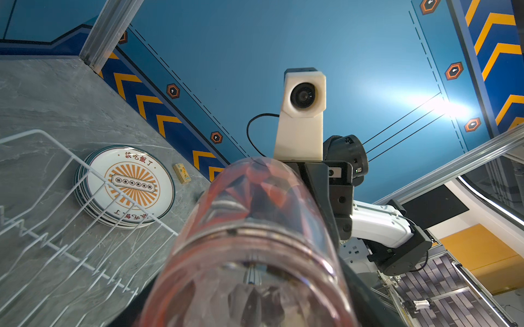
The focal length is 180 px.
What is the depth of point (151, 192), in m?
0.424
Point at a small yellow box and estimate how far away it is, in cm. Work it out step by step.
Pixel: (179, 167)
Edge pixels: (177, 163), (186, 182)
Span in pixels = √((186 - 177)² + (182 - 163)²) = 21 px
Physical span ≈ 6.4 cm
Depth = focal length · physical span / span in pixels = 180 · 6.4 / 21 = 54.9 cm
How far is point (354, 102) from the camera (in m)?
0.586
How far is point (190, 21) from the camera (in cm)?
51.8
